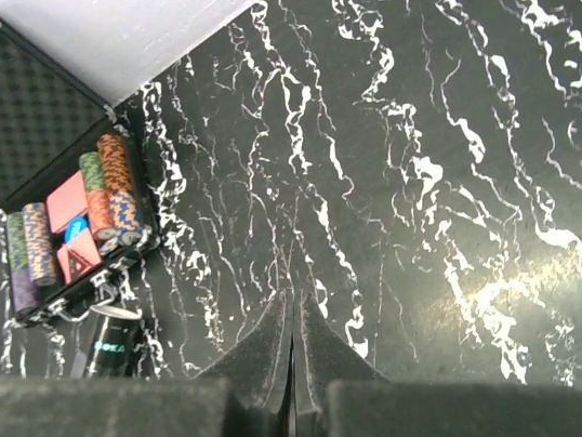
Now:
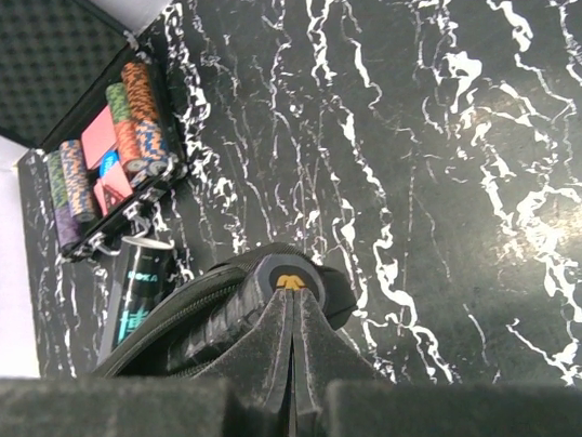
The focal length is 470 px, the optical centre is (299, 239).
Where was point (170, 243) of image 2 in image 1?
[138, 313]
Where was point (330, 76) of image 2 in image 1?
[306, 165]
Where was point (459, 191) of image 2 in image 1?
[424, 280]
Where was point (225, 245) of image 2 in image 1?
[197, 317]
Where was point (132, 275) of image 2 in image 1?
[99, 345]
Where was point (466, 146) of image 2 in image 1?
[430, 240]
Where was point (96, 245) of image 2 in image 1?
[57, 310]
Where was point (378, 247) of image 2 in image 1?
[349, 326]
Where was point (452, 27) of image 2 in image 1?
[417, 135]
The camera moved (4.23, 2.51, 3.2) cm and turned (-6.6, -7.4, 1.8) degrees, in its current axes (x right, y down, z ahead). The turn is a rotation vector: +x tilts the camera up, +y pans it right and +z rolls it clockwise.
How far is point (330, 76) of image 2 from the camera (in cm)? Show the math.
Same point in image 1: (306, 165)
Lens distortion: small
With the camera's turn undone = (306, 165) rotated by (6.6, 7.4, -1.8) degrees = (365, 106)
Shift in x = 365 - 330 = 35 px
Pixels from centre = 365 - 299 = 66 px
Depth = (focal length * move right - pixels from centre * move ahead) / shift = (470 * 4.23 - 66 * 3.2) / 35 = (1988.1 - 211.2) / 35 = 1776.9 / 35 = 50.8 cm
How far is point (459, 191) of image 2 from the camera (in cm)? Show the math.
Same point in image 1: (424, 280)
Lens distortion: small
With the camera's turn undone = (424, 280) rotated by (6.6, 7.4, -1.8) degrees = (492, 221)
Shift in x = 492 - 459 = 33 px
Pixels from centre = 492 - 299 = 193 px
Depth = (focal length * move right - pixels from centre * move ahead) / shift = (470 * 4.23 - 193 * 3.2) / 33 = (1988.1 - 617.6) / 33 = 1370.5 / 33 = 41.5 cm
